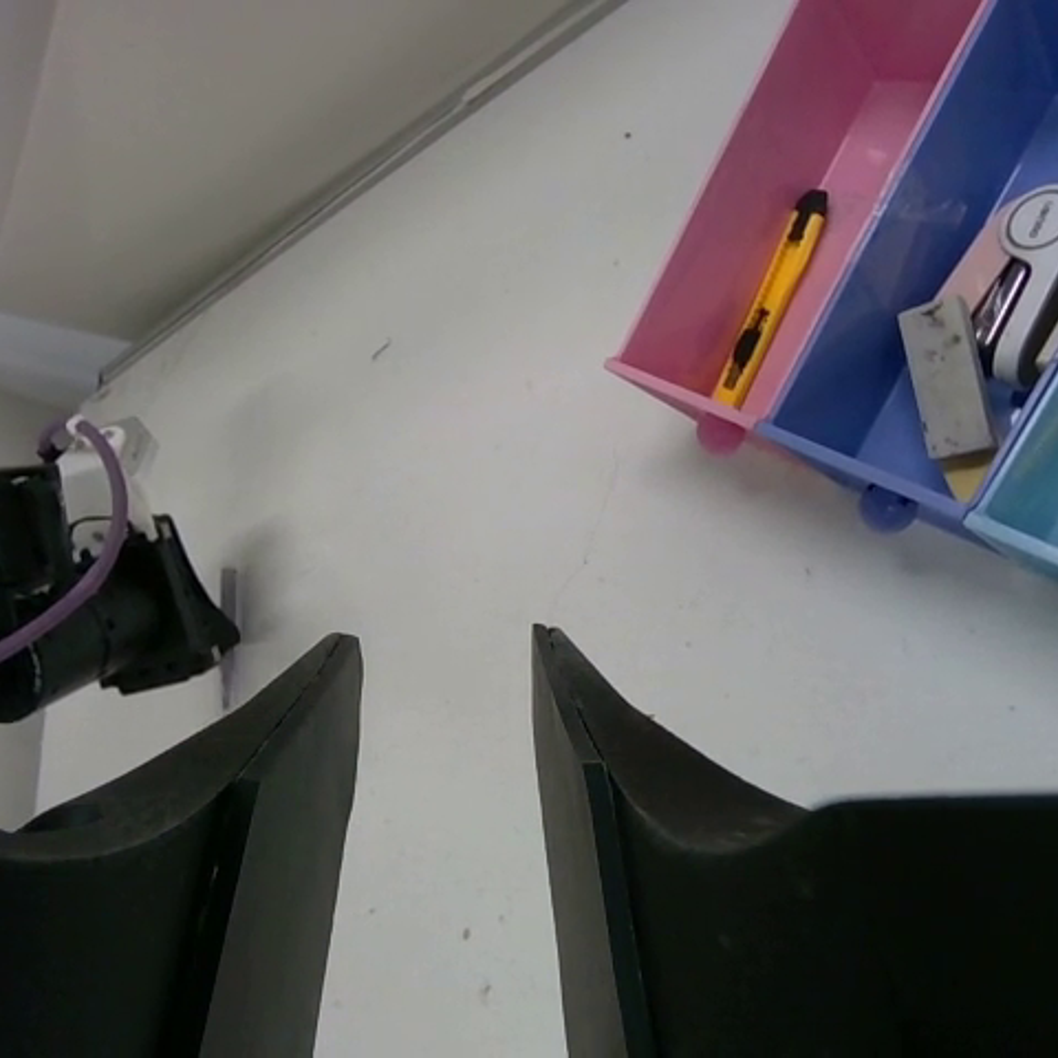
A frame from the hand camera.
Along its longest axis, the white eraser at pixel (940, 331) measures 5.3 centimeters.
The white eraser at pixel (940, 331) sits 29.7 centimeters from the camera.
